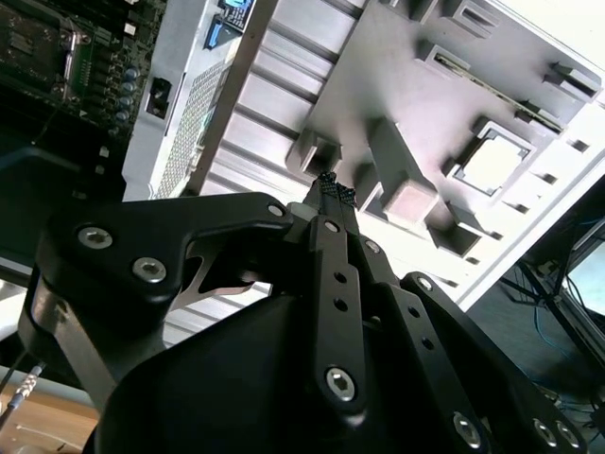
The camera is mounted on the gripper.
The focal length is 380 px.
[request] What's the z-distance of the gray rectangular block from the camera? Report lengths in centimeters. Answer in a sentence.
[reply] The picture puts the gray rectangular block at a depth of 23.7 cm.
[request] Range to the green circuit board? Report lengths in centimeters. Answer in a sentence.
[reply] The range from the camera to the green circuit board is 31.5 cm.
